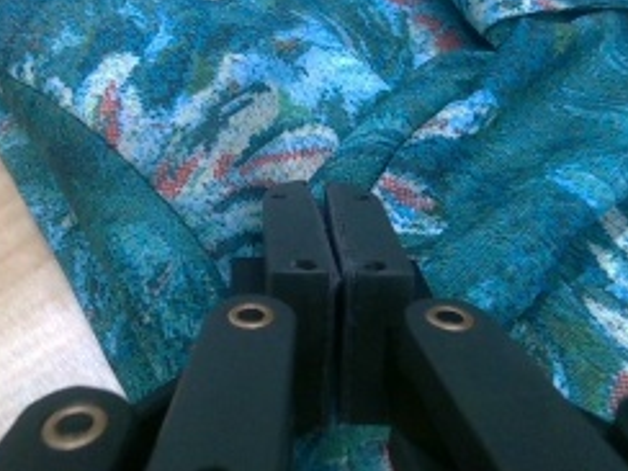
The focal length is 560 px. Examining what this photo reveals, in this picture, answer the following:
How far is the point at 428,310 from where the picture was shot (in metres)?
0.076

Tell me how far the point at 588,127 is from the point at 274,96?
6.3 cm

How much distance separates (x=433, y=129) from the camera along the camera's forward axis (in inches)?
4.46

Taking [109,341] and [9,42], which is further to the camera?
[9,42]

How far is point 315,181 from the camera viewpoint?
0.347 ft

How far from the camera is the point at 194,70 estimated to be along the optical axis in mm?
117

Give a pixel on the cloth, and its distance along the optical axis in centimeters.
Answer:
(544,155), 11.1 centimeters

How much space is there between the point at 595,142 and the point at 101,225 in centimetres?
9.4

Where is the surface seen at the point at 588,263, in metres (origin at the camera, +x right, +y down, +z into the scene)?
(0.048, 0.005, 0.103)

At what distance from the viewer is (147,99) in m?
0.110

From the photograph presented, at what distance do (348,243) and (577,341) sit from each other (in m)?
0.043

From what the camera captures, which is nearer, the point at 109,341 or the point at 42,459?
the point at 42,459

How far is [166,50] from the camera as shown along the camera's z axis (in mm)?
119

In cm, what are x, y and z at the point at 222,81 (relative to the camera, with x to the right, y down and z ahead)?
(-2.0, -3.3, 11.6)

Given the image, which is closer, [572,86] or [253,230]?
[253,230]

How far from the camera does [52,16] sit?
12.0 cm

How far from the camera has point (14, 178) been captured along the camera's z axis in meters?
0.103

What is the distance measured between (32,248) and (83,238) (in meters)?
0.019
